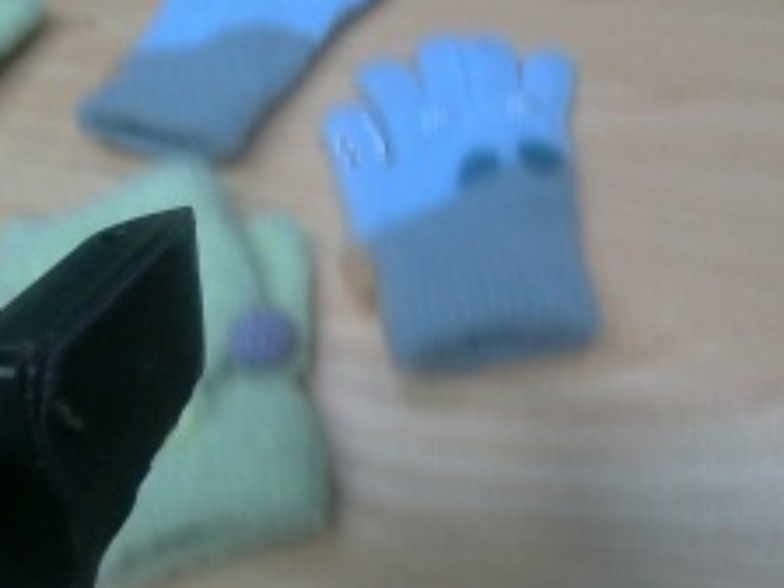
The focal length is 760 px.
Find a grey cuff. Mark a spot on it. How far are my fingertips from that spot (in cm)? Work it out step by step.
Where the fingertips would meet: pixel (492, 274), depth ≈ 11.2 cm
Grey cuff: pixel (481, 274), depth ≈ 19.9 cm
Forward = object depth − fingertip depth = 19.9 − 11.2 = 8.7 cm
Right of the fingertips ≈ 0.4 cm
Down from the fingertips ≈ 0.6 cm
Total distance = √(forward² + right² + down²) = √(8.7² + 0.4² + 0.6²) = 8.7 cm
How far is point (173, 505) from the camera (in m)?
0.17
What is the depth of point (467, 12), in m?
0.30
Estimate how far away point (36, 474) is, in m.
0.06
